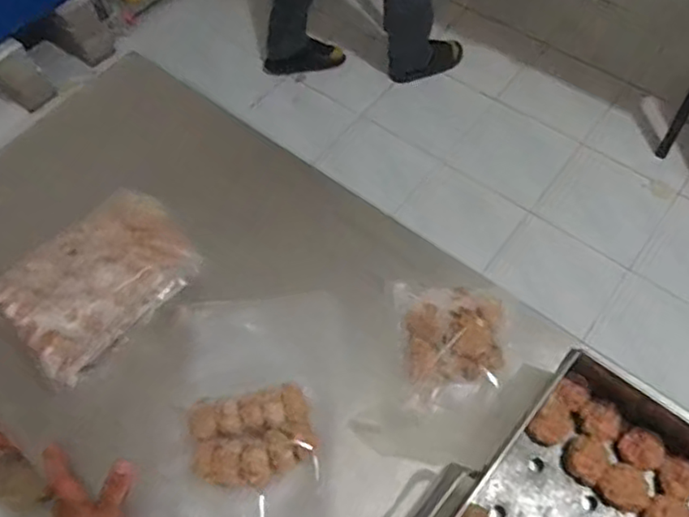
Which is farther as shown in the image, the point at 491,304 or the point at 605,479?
the point at 491,304

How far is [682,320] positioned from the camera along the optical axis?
1.604 meters

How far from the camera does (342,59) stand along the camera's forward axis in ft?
6.788

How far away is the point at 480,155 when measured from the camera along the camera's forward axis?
2.119 metres

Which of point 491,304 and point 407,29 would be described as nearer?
point 491,304

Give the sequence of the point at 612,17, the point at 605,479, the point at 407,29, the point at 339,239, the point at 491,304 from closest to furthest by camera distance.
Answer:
the point at 605,479, the point at 491,304, the point at 339,239, the point at 407,29, the point at 612,17

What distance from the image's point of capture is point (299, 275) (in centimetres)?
81.1

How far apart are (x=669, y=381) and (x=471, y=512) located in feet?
3.929

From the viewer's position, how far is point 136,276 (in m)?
0.744

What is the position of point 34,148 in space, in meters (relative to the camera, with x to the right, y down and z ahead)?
(-0.495, -0.177, 1.027)

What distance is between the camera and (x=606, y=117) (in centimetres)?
188.1

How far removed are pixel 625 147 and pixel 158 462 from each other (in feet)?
5.340

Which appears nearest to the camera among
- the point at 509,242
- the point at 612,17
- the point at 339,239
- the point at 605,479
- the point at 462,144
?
the point at 605,479

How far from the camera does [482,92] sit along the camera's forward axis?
204.9 centimetres

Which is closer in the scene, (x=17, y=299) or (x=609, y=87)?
(x=17, y=299)

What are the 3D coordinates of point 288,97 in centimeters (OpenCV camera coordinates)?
(-18.6, -53.8, 211.5)

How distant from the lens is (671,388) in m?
1.592

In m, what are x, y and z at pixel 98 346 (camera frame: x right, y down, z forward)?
(-0.288, 0.103, 0.760)

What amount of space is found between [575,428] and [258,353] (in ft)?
1.216

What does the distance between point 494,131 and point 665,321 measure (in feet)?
2.658

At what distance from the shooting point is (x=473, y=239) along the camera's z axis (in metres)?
2.119

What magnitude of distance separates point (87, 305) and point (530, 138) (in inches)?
64.92

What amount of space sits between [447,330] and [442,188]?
5.049 feet
